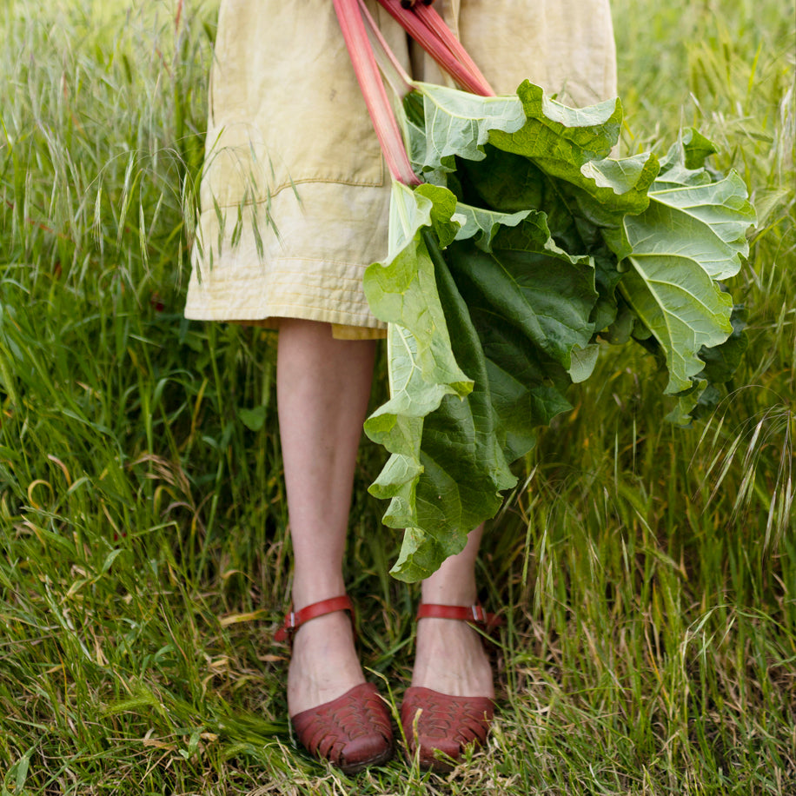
**Depth estimate for the sandal ankle strap at (460, 614), please.**
120.4 cm

**Need depth of point (506, 534) from the camera.**
129.5 cm

**Can you tell how far the leather sandal at (345, 714) is from the camera?**
113.5 cm

**Tell me the distance between the camera and point (668, 277).**
101.1 cm

**Looking at this photo, what's the depth of point (278, 591)?**
129.4 cm

**Quick one: depth of point (325, 12)?**
106.3 cm

